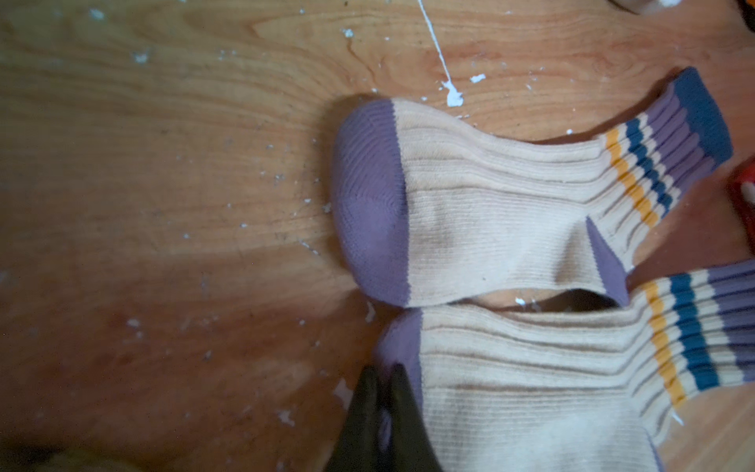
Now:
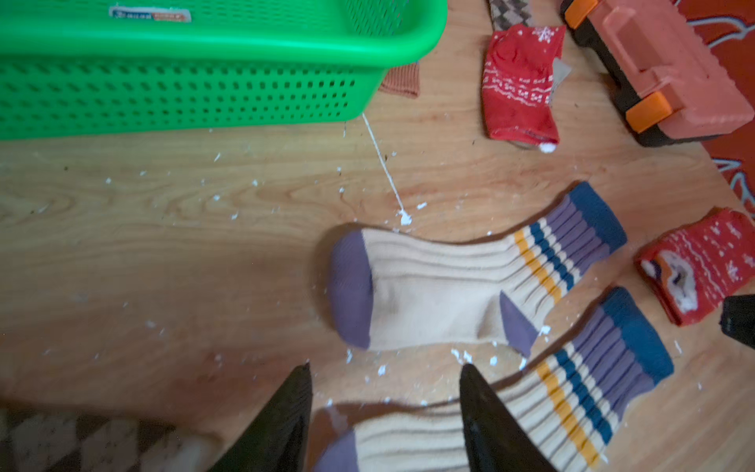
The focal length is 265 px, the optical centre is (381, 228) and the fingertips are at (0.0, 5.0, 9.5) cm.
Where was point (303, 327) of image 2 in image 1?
[290, 268]
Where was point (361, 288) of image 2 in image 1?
[390, 205]
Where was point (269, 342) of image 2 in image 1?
[231, 293]
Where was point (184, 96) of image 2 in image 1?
out of view
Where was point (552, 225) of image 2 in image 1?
[653, 126]
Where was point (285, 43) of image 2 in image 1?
out of view
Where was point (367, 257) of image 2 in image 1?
[399, 153]
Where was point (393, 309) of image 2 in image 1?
[444, 240]
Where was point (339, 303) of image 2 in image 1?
[353, 228]
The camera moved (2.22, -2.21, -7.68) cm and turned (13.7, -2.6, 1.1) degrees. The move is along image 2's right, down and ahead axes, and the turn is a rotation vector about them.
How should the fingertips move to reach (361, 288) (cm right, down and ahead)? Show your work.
Same point in image 1: (390, 205)
Lens distortion: small
Without the rotation = (390, 205) rotated by (-13.7, 2.6, -1.1) degrees = (402, 268)
Parallax in x = 402 - 361 = 41 px
Pixels from centre = 402 - 381 = 21 px
Depth = (focal length * move right - pixels from centre * move ahead) / parallax = (265 * 2.22 - 21 * (-7.68)) / 41 = (588.3 - (-161.28)) / 41 = 749.58 / 41 = 18.3 cm
Right of the camera ≈ -1.4 cm
Down from the camera ≈ 3.9 cm
Offset = (right, down, depth) - fingertips = (-1.4, 3.9, 18.3) - (0.0, 5.0, 9.5) = (-1.4, -1.1, 8.8) cm
If I closed now, would that point be between the fingertips? no
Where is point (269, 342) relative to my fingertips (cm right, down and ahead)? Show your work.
Same point in image 1: (231, 293)
Lens distortion: small
Without the rotation = (231, 293) rotated by (-13.7, 2.6, -1.1) degrees = (235, 366)
Parallax in x = 235 - 269 = -34 px
Pixels from centre = 235 - 381 = -146 px
Depth = (focal length * move right - pixels from centre * move ahead) / parallax = (265 * 2.22 - (-146) * (-7.68)) / (-34) = (588.3 - 1121.28) / (-34) = -532.98 / (-34) = 15.7 cm
Right of the camera ≈ -6.6 cm
Down from the camera ≈ 6.3 cm
Offset = (right, down, depth) - fingertips = (-6.6, 6.3, 15.7) - (0.0, 5.0, 9.5) = (-6.6, 1.3, 6.2) cm
If I closed now, would that point be between the fingertips? no
